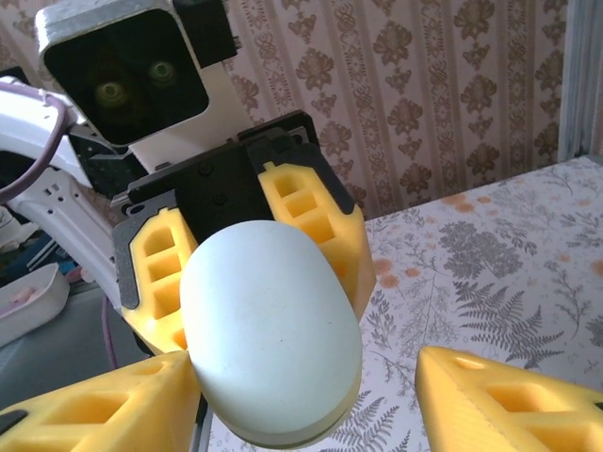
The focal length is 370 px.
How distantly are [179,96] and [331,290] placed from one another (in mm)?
88

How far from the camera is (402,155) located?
29.51 inches

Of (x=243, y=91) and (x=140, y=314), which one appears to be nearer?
(x=140, y=314)

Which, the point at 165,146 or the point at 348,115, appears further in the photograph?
the point at 348,115

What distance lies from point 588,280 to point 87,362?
785 millimetres

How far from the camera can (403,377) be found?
0.439 meters

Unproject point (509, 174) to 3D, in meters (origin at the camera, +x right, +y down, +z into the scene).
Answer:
(0.440, -0.110, 0.784)

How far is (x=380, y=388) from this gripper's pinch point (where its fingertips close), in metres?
0.388

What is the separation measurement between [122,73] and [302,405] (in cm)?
11.1

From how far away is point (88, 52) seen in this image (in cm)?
10.7

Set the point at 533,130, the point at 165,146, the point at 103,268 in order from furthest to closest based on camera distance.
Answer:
the point at 533,130 → the point at 103,268 → the point at 165,146

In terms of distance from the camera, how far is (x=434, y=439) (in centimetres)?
8.3

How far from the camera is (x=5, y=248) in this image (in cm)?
113.0

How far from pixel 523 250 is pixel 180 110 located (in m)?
0.558

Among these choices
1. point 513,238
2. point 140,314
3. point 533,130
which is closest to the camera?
point 140,314

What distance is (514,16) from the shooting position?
24.67 inches

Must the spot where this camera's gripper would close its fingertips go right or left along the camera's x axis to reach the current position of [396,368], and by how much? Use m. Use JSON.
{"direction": "right", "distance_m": 0.112}

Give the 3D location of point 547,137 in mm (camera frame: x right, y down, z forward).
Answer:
(500, -180, 746)

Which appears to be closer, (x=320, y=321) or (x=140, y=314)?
(x=320, y=321)

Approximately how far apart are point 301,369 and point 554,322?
473 mm

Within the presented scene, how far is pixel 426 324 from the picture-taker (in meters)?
0.490

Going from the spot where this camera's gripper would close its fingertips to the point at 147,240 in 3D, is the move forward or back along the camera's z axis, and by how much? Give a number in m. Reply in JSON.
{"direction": "forward", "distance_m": 0.035}

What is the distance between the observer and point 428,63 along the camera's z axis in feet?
2.164

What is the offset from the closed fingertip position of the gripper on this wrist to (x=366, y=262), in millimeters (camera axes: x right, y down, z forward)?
(19, -24, 26)

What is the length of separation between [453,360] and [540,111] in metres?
0.809

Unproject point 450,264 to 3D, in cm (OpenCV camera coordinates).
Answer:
(22.6, 5.9, 56.7)

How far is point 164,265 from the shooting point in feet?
0.402
